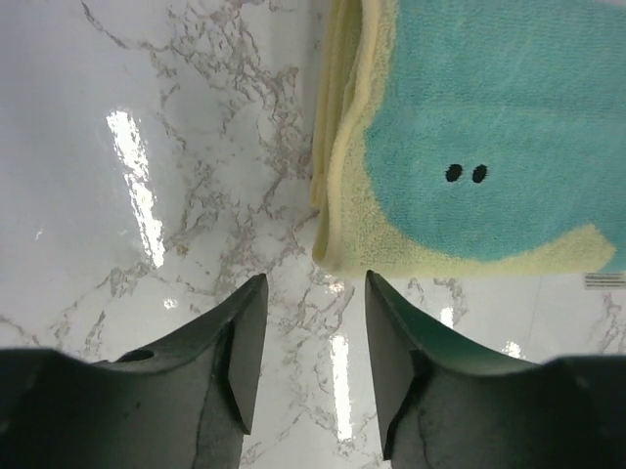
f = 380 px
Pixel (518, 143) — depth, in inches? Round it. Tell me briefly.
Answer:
Pixel (518, 143) is at a depth of 7 in.
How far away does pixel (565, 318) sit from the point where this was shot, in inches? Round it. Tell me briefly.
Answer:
Pixel (565, 318) is at a depth of 10 in.
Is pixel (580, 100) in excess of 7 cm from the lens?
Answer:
yes
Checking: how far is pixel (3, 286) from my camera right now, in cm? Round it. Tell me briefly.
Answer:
In this image, the depth of pixel (3, 286) is roughly 15 cm.
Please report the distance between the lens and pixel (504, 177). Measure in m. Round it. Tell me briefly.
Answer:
Measured from the camera, pixel (504, 177) is 0.18 m away.
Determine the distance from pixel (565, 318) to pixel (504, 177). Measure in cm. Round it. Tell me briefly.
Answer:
Measured in 3D, the distance from pixel (565, 318) to pixel (504, 177) is 14 cm.
